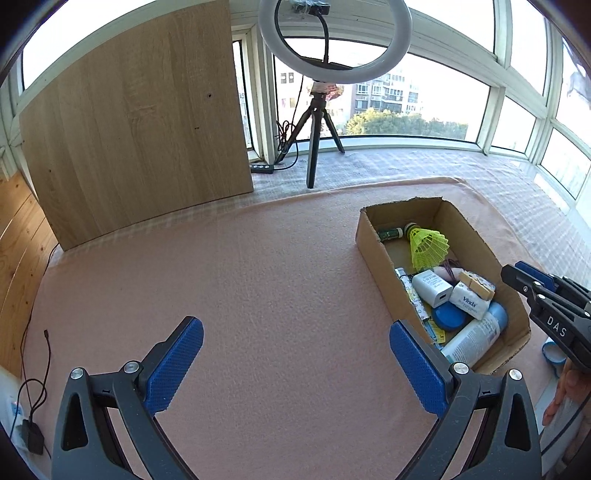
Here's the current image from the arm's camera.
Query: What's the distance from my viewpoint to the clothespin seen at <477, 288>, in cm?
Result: Somewhere near 20.7 cm.
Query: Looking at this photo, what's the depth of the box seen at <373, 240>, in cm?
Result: About 26.6 cm.
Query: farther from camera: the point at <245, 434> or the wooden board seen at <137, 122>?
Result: The wooden board seen at <137, 122> is the more distant one.
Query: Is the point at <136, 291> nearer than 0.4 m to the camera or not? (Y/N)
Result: Y
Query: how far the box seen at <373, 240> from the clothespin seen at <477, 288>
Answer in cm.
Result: 14.7 cm
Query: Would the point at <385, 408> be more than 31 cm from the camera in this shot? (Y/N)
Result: N
